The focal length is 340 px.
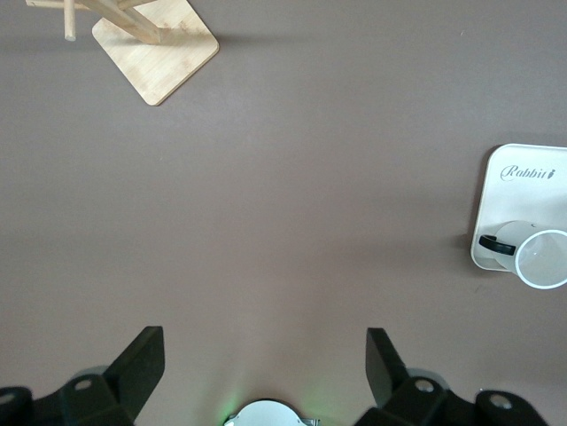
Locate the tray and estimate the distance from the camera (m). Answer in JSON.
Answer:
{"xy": [523, 190], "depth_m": 0.585}

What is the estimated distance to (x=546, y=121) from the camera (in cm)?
56.3

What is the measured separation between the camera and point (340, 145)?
1.944ft

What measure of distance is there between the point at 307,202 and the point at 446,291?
30.5 centimetres

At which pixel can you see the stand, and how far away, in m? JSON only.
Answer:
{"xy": [155, 49], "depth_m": 0.573}

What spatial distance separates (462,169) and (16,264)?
2.840ft

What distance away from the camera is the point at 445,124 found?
57.4cm

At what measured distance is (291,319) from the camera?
66.3 centimetres

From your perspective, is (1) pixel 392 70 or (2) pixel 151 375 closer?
(2) pixel 151 375

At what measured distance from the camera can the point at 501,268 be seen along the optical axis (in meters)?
0.602

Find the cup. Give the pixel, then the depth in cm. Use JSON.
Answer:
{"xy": [540, 257], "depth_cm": 59.2}

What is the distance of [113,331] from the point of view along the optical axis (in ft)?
2.280

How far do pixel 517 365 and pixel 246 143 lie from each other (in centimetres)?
66.1

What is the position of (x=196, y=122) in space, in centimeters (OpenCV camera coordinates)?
(-15.8, -16.6, 60.0)

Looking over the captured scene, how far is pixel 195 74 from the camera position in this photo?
1.916 ft

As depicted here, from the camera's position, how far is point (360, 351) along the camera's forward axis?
667 mm

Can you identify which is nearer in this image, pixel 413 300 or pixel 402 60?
pixel 402 60

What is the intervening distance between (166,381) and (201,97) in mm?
570

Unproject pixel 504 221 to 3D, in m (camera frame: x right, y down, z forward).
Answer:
(0.382, 0.008, 0.597)
